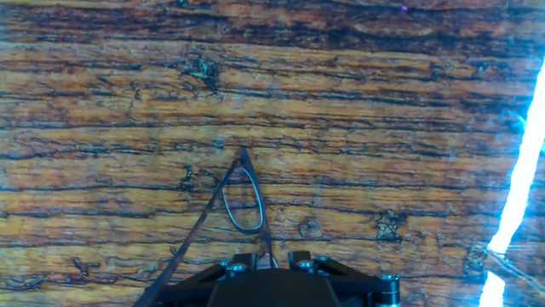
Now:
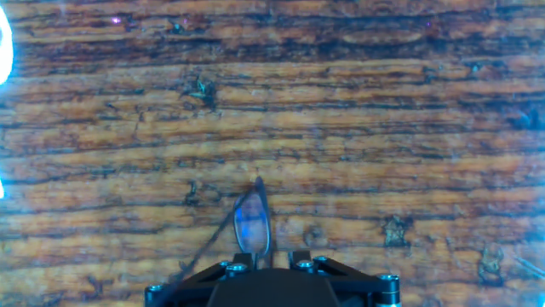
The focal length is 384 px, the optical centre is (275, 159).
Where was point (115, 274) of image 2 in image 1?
[102, 257]
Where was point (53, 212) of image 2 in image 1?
[37, 190]
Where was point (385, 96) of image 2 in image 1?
[391, 90]
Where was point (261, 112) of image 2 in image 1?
[264, 98]
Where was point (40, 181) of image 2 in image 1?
[24, 156]
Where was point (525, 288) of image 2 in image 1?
[505, 285]
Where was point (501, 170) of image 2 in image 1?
[495, 171]
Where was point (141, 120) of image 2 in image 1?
[137, 98]
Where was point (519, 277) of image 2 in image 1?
[500, 274]
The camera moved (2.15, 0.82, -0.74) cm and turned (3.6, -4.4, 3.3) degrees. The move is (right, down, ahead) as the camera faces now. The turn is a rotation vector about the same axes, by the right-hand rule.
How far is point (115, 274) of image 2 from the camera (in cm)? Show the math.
Same point in image 1: (102, 257)
Lens distortion: small
With the camera's turn undone = (102, 257) rotated by (-3.6, 4.4, -3.3) degrees = (140, 289)
Disparity in x = 140 - 115 = 25 px
Pixels from centre = 140 - 275 = -135 px
Depth = (focal length * move right - pixels from centre * move ahead) / disparity = (384 * 2.15 - (-135) * (-0.74)) / 25 = (825.6 - 99.9) / 25 = 725.7 / 25 = 29.0 cm
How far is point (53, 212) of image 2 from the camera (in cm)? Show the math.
Same point in image 1: (37, 190)
Lens distortion: small
With the camera's turn undone = (37, 190) rotated by (-3.6, 4.4, -3.3) degrees = (77, 225)
Disparity in x = 77 - 53 = 24 px
Pixels from centre = 77 - 275 = -198 px
Depth = (focal length * move right - pixels from centre * move ahead) / disparity = (384 * 2.15 - (-198) * (-0.74)) / 24 = (825.6 - 146.52) / 24 = 679.08 / 24 = 28.3 cm
